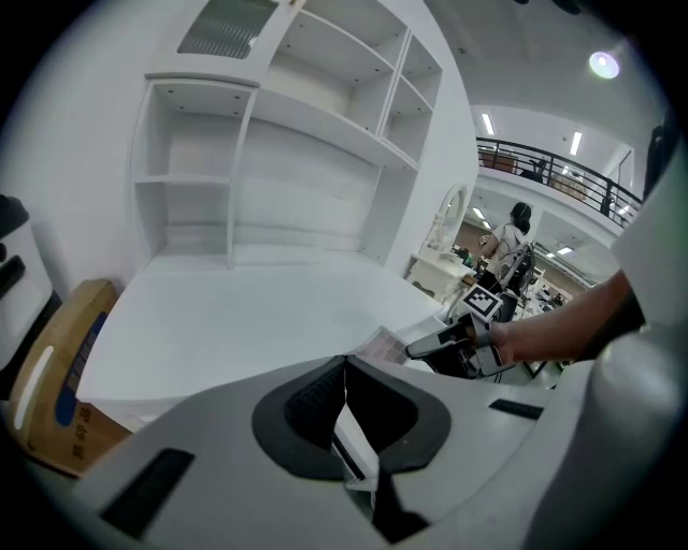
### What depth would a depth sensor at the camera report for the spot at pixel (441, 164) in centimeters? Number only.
107.4

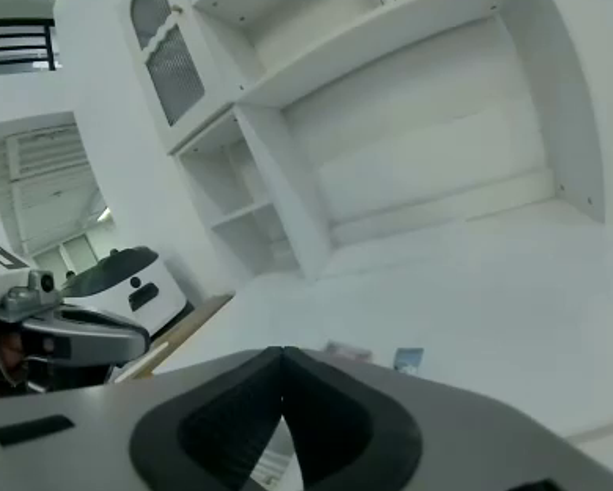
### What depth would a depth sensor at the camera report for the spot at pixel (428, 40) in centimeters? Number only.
46.9

